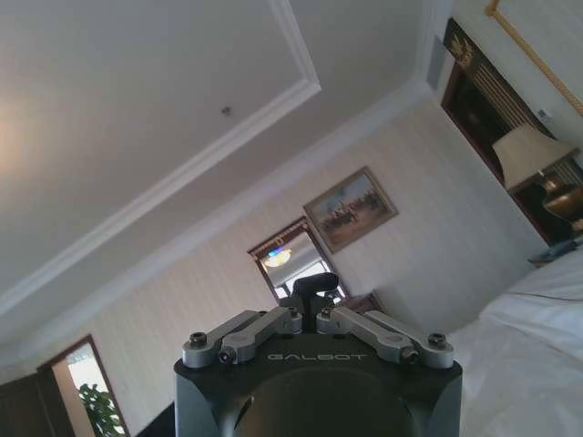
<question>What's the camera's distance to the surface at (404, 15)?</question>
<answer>265 cm</answer>
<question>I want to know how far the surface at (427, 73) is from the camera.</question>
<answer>342 cm</answer>
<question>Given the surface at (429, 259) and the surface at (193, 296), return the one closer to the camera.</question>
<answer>the surface at (429, 259)</answer>
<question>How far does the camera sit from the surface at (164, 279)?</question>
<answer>417 cm</answer>
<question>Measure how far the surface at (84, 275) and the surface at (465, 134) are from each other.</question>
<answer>407 cm</answer>
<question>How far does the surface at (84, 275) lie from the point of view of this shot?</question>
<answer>368 cm</answer>
